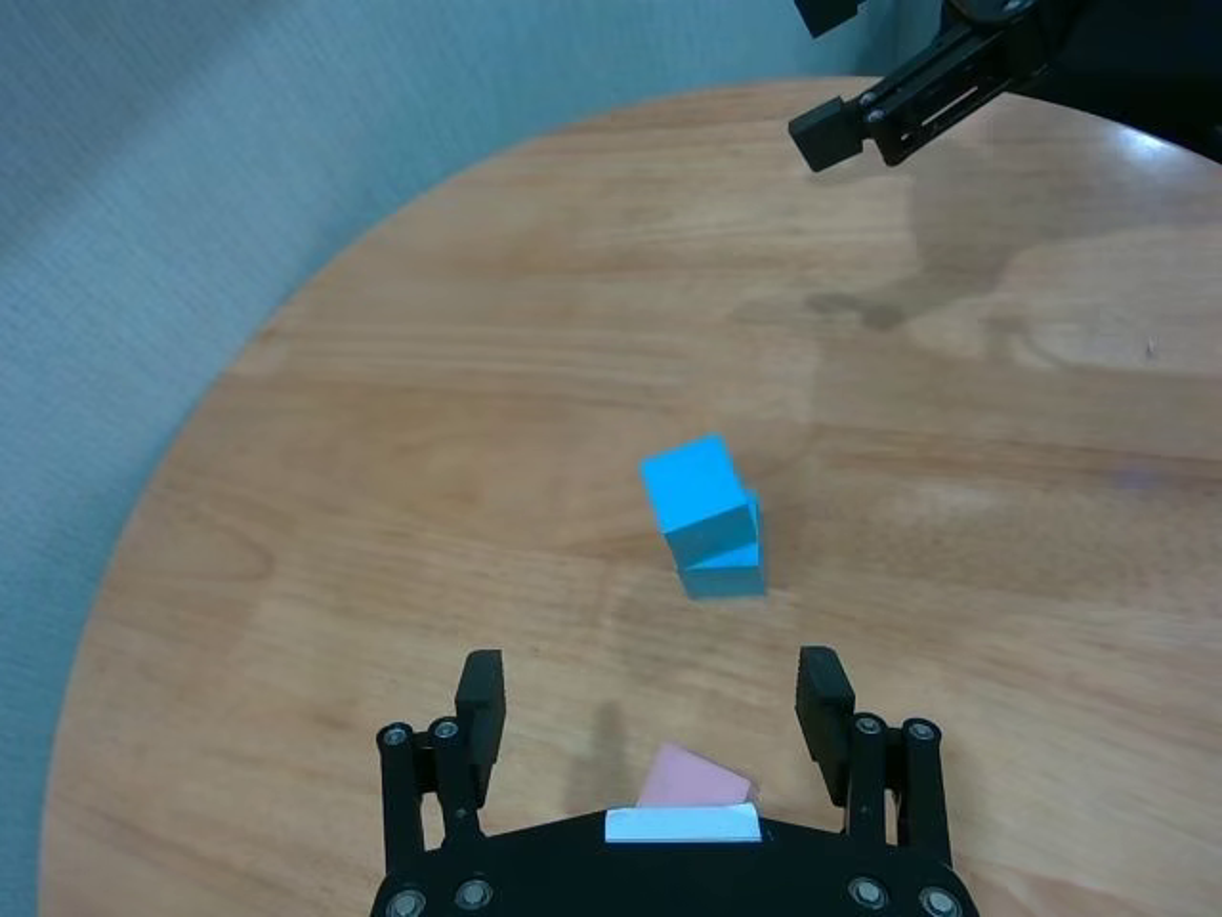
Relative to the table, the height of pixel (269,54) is 10.1 cm.
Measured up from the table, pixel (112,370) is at 4.9 cm.
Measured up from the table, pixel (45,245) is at 11.2 cm.
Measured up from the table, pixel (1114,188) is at 0.0 cm.
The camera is 28.2 cm above the table.
